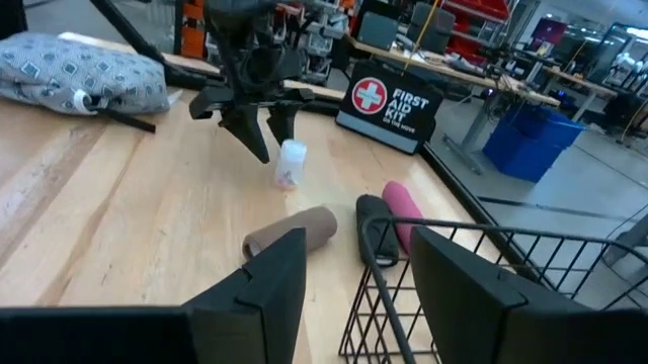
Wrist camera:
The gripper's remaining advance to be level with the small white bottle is 31 cm.
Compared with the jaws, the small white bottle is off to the left.
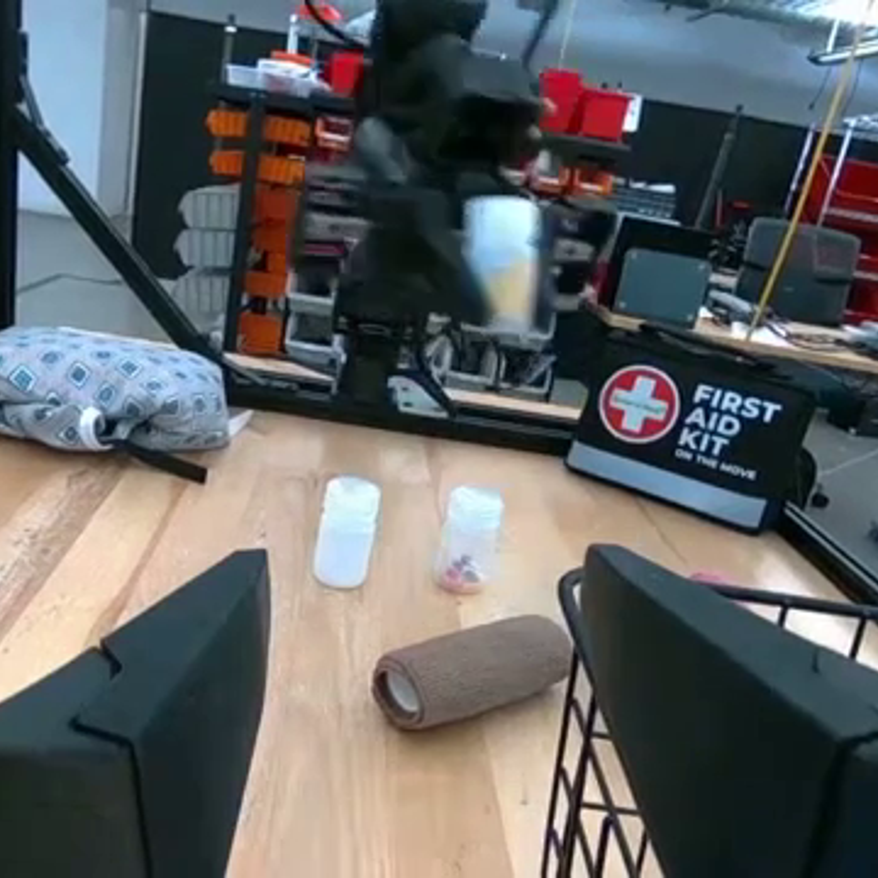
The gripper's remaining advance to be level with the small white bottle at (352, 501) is 32 cm.
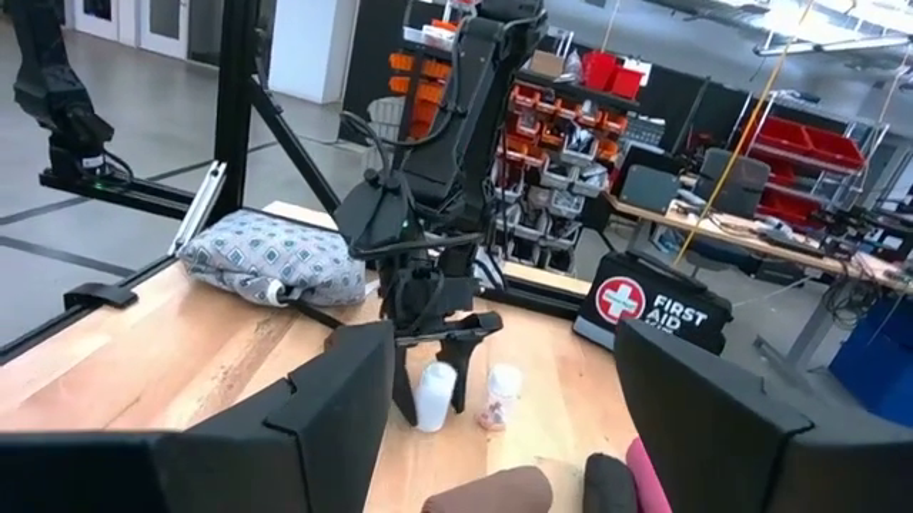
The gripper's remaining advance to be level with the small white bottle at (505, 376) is 29 cm.
